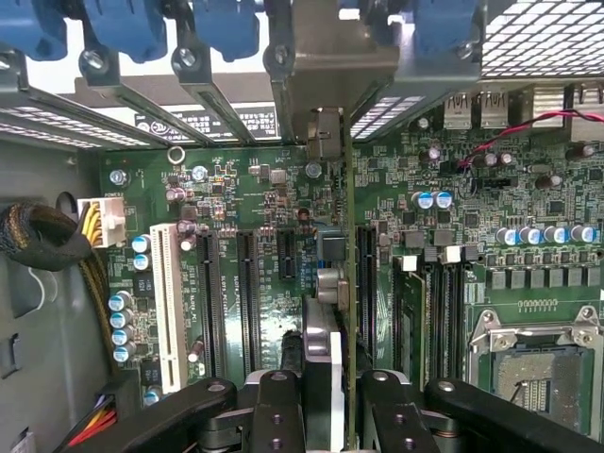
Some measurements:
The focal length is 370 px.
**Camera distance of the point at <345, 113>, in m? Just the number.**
0.117

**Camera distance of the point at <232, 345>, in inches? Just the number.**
7.8

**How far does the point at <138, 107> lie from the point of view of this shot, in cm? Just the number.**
10.4

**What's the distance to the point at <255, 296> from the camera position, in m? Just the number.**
0.196

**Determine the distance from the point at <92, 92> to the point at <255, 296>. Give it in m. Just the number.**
0.128

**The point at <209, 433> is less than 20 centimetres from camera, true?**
yes

